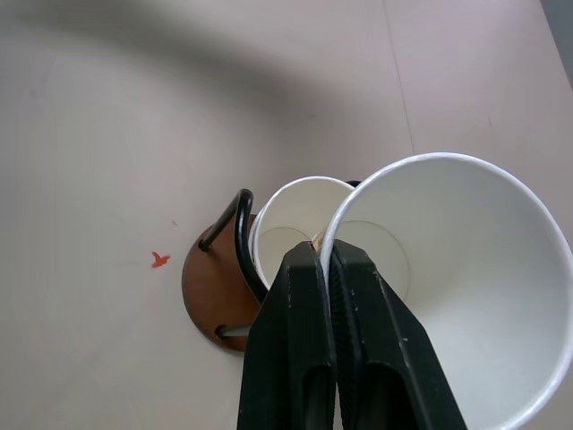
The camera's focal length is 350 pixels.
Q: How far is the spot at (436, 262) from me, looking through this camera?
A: The camera is 13.0 cm from the spot at (436, 262).
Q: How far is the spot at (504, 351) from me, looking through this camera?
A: The camera is 9.5 cm from the spot at (504, 351).
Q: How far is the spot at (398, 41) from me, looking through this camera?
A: The camera is 44.9 cm from the spot at (398, 41).
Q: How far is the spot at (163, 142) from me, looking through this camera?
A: The camera is 28.1 cm from the spot at (163, 142).
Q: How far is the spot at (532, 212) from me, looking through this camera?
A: The camera is 8.7 cm from the spot at (532, 212).
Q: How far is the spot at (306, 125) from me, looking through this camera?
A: The camera is 34.4 cm from the spot at (306, 125).
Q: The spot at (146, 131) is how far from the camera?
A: That's 27.9 cm.
